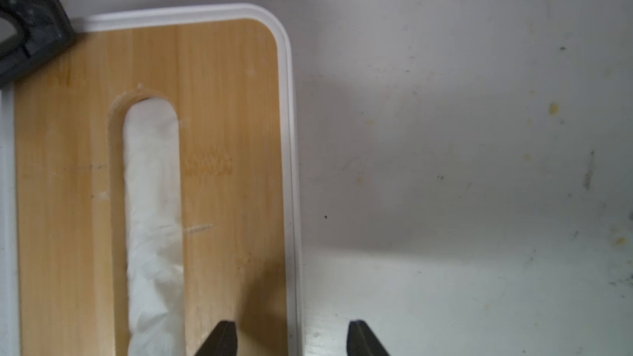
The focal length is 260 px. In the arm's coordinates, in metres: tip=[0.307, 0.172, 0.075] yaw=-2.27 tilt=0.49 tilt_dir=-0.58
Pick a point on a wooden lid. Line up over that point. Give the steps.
Wooden lid: at (226, 117)
Spot straight below the gripper: (290, 321)
Error right in the picture ~ -0.027 m
Error up in the picture ~ 0.077 m
Picture right, in the arm's axes = (cos(yaw), sin(yaw)) = (cos(-2.27), sin(-2.27)) = (-0.644, -0.765)
Picture up, in the arm's axes = (-sin(yaw), cos(yaw)) = (0.765, -0.644)
Move = error right * picture right + error up * picture up = -0.027 * (-0.644, -0.765) + 0.077 * (0.765, -0.644) = (0.076, -0.029) m
New position = tip + move = (0.307, 0.172) + (0.076, -0.029) = (0.383, 0.143) m
Distance to move = sqrt(0.076**2 + (-0.029)**2) = 0.081 m
Lined up before the move (within 0.02 m)? 0.081 >= 0.02, so no
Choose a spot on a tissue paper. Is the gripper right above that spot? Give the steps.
Tissue paper: at (152, 238)
Spot straight below the gripper: (290, 321)
Error right in the picture ~ -0.064 m
Error up in the picture ~ 0.029 m
Picture right, in the arm's axes = (cos(yaw), sin(yaw)) = (cos(-2.27), sin(-2.27)) = (-0.644, -0.765)
Picture up, in the arm's axes = (-sin(yaw), cos(yaw)) = (0.765, -0.644)
Move = error right * picture right + error up * picture up = -0.064 * (-0.644, -0.765) + 0.029 * (0.765, -0.644) = (0.063, 0.030) m
New position = tip + move = (0.307, 0.172) + (0.063, 0.030) = (0.370, 0.202) m
Distance to move = sqrt(0.063**2 + 0.030**2) = 0.070 m
Lined up (within 0.02 m)? 0.070 >= 0.02, so no
